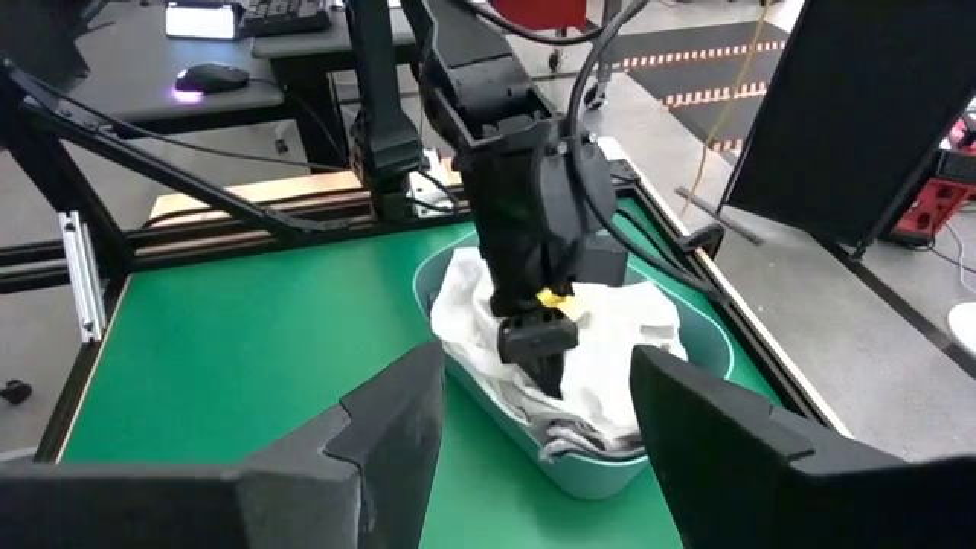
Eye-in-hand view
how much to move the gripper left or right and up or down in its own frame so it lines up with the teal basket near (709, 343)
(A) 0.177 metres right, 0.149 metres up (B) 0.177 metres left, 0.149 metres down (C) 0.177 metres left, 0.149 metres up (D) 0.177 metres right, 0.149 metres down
(D)
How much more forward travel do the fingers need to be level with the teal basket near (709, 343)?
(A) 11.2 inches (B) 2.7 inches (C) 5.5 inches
(A)
